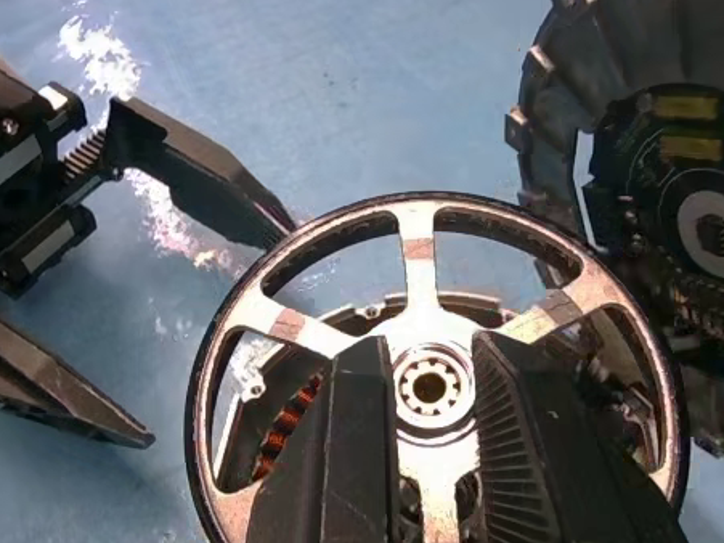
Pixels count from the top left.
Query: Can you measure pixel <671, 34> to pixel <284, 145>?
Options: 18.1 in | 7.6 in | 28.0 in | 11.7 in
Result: 7.6 in
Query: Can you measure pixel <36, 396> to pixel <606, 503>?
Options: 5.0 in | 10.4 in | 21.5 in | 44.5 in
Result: 5.0 in
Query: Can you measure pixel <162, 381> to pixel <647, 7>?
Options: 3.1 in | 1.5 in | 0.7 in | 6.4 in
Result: 6.4 in
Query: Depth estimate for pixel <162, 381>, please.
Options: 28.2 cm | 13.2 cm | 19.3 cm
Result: 19.3 cm
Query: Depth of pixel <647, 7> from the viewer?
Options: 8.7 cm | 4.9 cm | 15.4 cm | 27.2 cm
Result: 8.7 cm
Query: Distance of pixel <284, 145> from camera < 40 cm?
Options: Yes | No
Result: Yes
